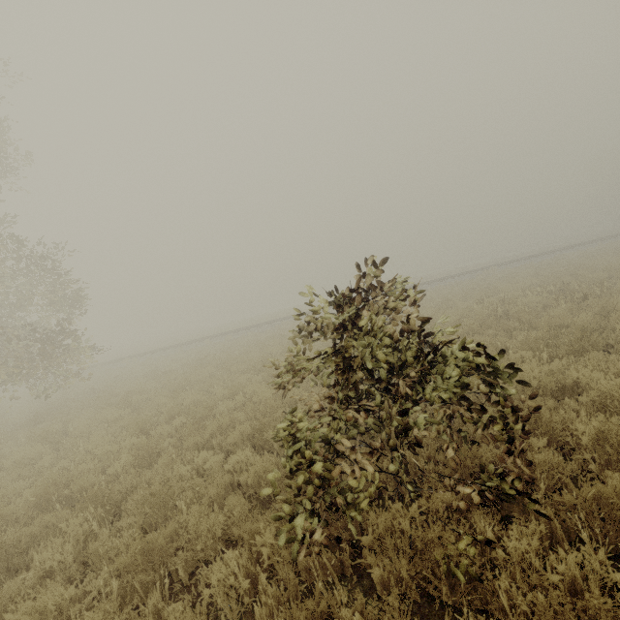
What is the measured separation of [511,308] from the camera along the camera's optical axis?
11.7m

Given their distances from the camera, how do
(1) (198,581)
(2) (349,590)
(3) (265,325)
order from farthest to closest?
(3) (265,325), (1) (198,581), (2) (349,590)

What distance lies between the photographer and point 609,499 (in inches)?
109

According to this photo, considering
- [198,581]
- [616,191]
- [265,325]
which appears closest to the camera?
[198,581]

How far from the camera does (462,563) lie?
267cm

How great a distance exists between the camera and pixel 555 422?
4.45 m

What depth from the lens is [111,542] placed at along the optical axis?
14.3 ft

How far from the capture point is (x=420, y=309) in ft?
58.6

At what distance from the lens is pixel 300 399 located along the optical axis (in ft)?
11.2

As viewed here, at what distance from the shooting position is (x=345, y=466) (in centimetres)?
315

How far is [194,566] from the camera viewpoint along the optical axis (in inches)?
152

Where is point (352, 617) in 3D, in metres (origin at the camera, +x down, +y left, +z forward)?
(2.66, -0.36, 2.68)

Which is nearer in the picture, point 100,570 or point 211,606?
point 211,606

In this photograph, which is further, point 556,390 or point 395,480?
point 556,390

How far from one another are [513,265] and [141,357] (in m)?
34.1

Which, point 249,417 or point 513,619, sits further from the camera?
point 249,417

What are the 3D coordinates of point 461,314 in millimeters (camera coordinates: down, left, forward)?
(176, -6106, 12484)

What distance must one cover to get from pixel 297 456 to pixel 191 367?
46.7 feet

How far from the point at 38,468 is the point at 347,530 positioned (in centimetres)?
824

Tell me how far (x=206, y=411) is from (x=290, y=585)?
19.5ft

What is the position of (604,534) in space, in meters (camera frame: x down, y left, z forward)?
(2.03, -2.67, 2.81)

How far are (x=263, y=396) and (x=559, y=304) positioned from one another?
9858mm
